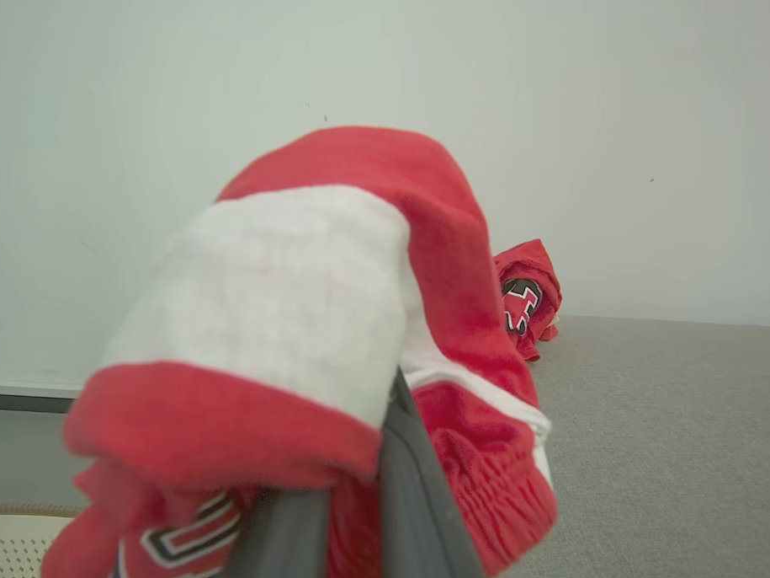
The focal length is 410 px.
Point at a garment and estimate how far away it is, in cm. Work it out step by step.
Position in the image: (523, 263)
Edge pixels: (521, 243), (539, 339)
Apparent size = sqrt((539 - 521)^2 + (339 - 243)^2) = 98 px
Real size: about 10.4 cm
Depth = focal length * real size / apparent size = 410 * 10.4 / 98 = 43.5 cm
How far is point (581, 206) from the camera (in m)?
0.694
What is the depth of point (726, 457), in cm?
31.4
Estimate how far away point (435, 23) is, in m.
0.576
